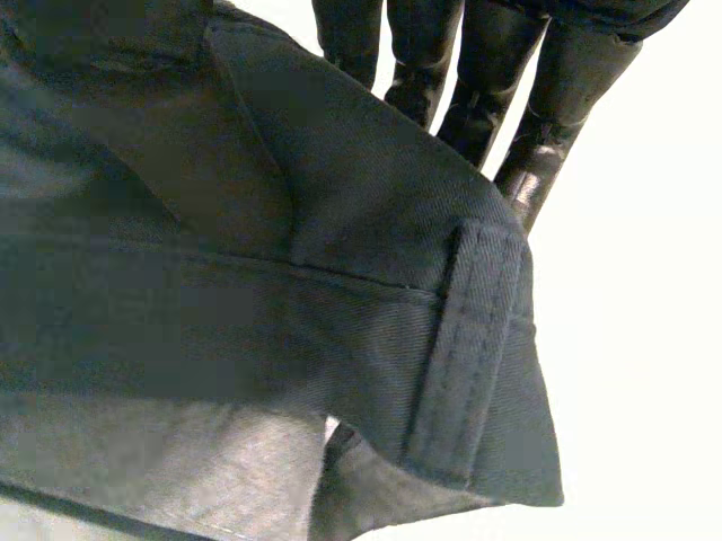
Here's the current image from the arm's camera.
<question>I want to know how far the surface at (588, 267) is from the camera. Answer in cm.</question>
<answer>60.7 centimeters</answer>
